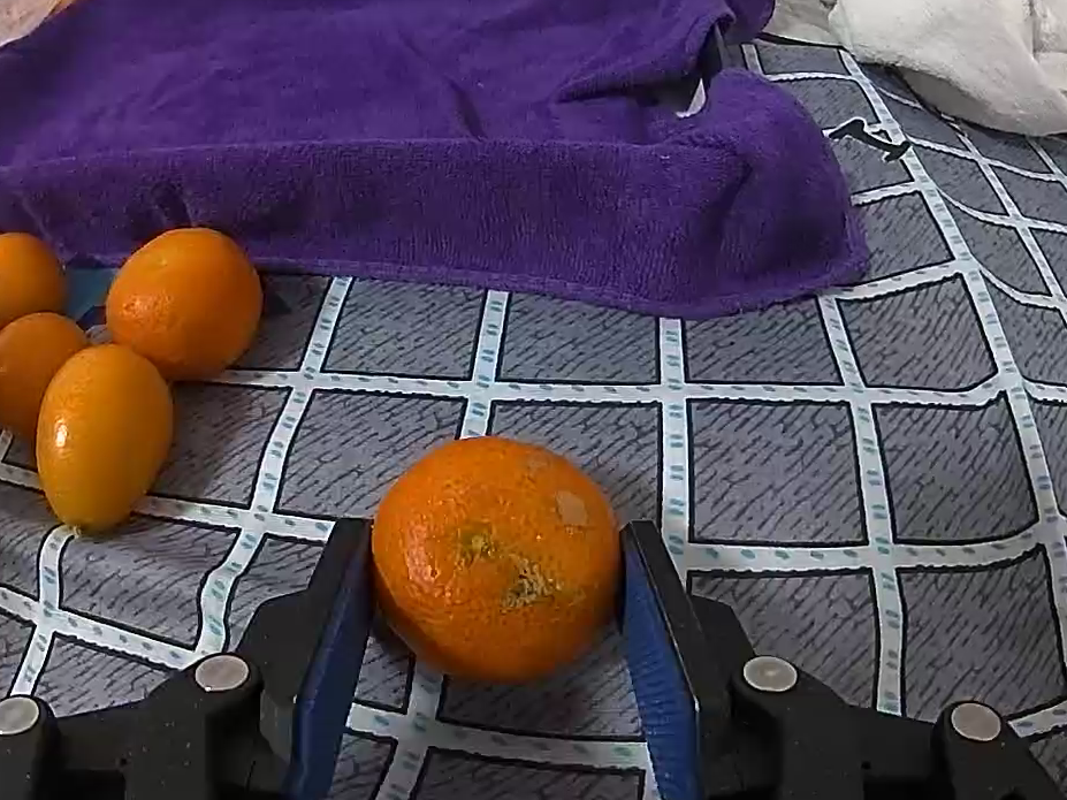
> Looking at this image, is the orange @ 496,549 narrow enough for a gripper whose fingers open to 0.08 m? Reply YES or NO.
YES
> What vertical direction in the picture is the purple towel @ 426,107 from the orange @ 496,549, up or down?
up
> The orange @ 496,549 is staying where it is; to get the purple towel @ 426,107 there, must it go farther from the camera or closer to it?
closer
